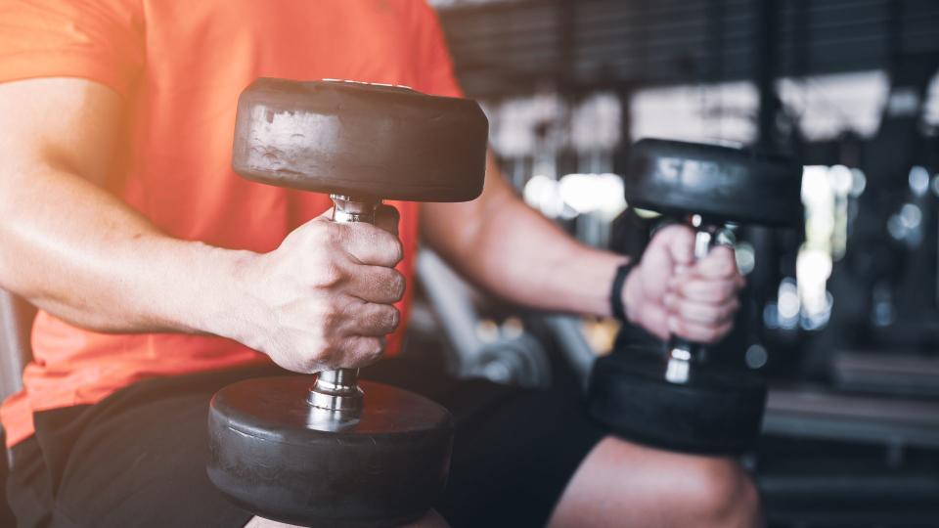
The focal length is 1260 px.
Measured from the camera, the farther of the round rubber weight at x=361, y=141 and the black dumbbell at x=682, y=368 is the black dumbbell.
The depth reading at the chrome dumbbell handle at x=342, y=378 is 31.2 inches.
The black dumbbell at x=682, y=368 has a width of 5.2 inches.
